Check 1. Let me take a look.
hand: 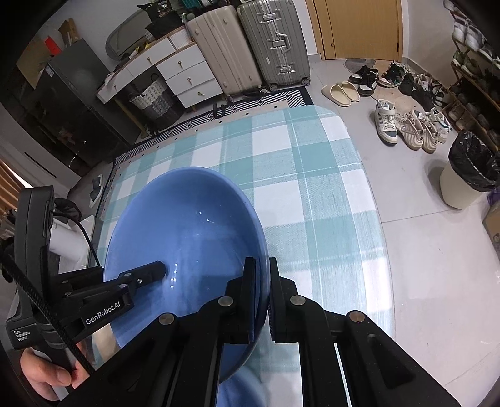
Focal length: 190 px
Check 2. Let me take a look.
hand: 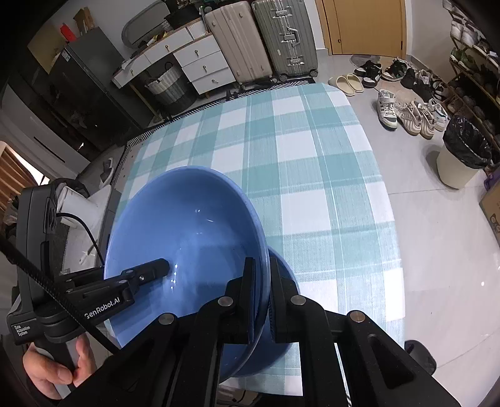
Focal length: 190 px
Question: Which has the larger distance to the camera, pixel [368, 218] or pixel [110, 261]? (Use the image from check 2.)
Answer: Pixel [368, 218].

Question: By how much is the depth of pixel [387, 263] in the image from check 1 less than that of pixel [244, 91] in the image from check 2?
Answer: 1.063 meters.

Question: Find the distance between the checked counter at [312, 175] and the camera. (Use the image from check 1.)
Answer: 0.307 meters.

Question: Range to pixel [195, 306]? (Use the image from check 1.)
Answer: 0.174 meters.

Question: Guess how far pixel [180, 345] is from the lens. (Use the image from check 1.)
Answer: 0.062 meters.

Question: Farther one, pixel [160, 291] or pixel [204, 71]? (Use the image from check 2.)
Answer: Pixel [204, 71].

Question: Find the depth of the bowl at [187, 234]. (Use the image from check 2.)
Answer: 0.187 meters.

